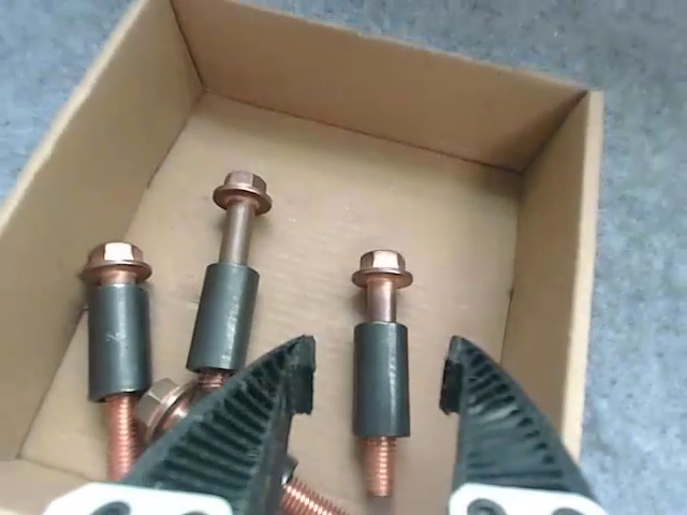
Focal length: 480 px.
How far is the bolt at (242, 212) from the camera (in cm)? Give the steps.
Physical size ~ 3.0 cm
Opposite edges: (239, 170), (247, 255)
Size in the image = sqrt((247 - 239)**2 + (255 - 170)**2) = 85 px
Depth = focal length * physical size / size in the image = 480 * 3.0 / 85 = 16.9 cm
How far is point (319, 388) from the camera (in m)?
0.161
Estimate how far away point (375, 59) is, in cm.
16.2
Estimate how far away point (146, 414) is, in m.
0.139
